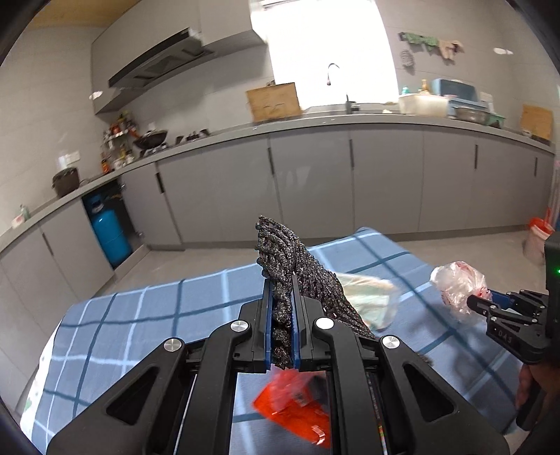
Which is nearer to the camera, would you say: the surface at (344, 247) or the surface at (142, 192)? the surface at (344, 247)
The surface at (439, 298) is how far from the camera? 0.278 m
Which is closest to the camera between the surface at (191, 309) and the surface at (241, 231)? the surface at (191, 309)
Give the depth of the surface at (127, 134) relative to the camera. 1.713 m
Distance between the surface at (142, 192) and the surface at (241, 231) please 0.835 m
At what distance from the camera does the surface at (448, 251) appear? 1.014 m
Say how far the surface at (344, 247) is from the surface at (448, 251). 1.056 m
